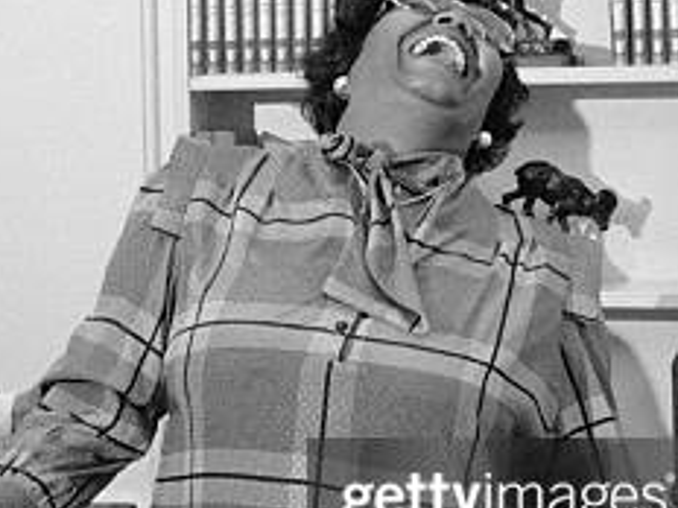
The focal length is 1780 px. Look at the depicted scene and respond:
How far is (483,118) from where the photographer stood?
6.23 feet

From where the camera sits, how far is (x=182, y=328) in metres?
1.70

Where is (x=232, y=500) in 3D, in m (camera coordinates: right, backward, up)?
(-0.10, -1.63, -0.23)

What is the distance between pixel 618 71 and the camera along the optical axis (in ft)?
9.90

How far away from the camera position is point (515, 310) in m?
1.67

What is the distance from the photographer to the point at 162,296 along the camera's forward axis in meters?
1.74

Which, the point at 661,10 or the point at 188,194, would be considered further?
the point at 661,10

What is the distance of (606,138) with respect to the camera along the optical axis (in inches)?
129

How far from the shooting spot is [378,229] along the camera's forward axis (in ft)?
5.51

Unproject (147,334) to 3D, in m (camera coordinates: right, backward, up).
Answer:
(-0.19, -1.73, -0.08)

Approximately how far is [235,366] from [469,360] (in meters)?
0.21

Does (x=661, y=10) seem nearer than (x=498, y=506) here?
No

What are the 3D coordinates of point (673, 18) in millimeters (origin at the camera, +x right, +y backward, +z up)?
(547, -3028, 386)

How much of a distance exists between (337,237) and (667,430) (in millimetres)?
1659

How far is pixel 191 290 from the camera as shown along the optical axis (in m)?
1.71

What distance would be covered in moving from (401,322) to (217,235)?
214mm

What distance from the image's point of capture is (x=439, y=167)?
1.76 m

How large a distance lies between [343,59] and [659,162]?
4.73 ft

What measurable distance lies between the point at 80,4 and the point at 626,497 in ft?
5.46

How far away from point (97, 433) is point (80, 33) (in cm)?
143
